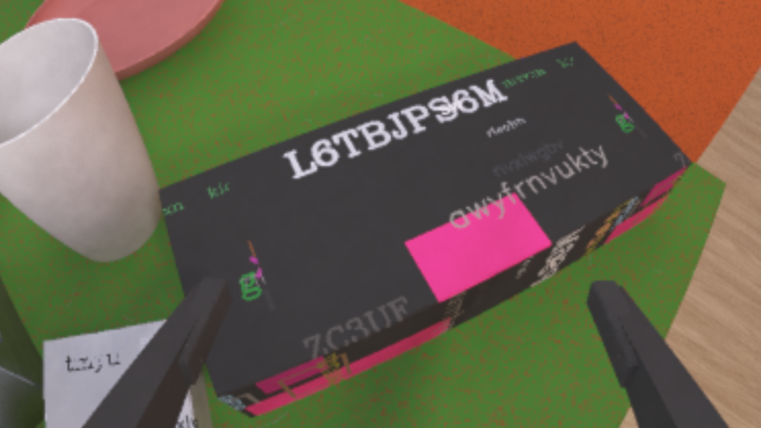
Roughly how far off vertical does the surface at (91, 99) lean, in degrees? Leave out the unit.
1
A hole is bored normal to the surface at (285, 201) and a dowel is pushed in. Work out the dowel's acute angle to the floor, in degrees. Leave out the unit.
90
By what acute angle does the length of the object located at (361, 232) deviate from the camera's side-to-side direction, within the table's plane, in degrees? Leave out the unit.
26
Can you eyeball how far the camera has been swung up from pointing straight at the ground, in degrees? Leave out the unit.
31
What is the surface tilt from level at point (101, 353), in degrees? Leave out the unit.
0
